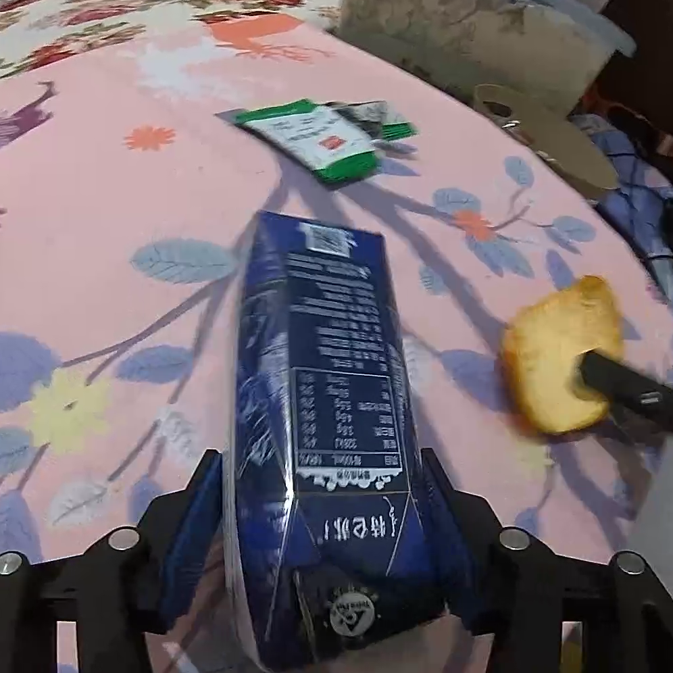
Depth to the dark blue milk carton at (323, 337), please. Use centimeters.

10.0 cm

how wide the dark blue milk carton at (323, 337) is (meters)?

0.045 m

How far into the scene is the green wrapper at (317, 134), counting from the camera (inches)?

9.2 in

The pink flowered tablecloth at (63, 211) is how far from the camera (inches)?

6.8 in

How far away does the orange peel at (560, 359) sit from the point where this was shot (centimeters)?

16.4 cm

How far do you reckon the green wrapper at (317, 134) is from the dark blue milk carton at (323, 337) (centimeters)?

19.0 cm

